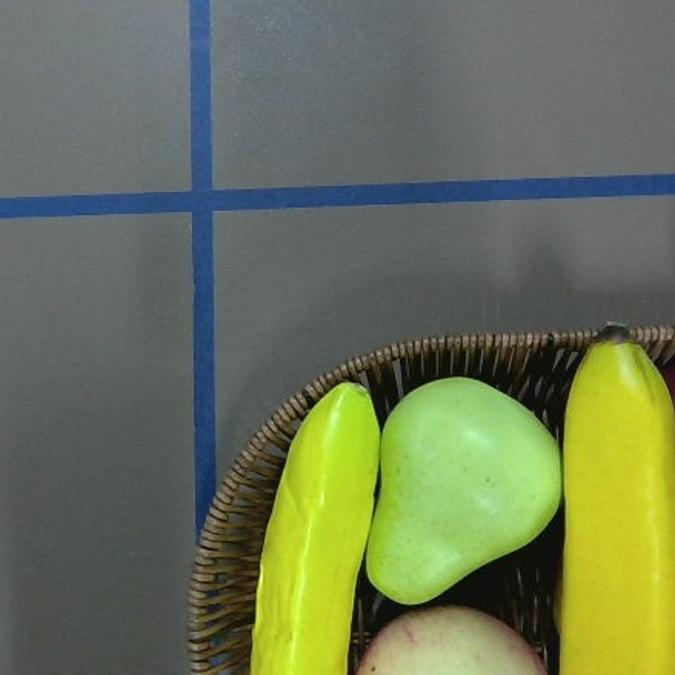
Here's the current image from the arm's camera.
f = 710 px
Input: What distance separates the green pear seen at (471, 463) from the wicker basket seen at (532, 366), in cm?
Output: Around 7cm, point to point.
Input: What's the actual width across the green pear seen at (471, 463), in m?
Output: Something like 0.06m.
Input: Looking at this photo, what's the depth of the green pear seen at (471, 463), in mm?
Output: Close to 253mm.
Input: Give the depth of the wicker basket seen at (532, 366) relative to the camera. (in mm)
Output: Approximately 304mm.
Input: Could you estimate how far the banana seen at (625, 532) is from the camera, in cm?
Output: I'd estimate 24cm.
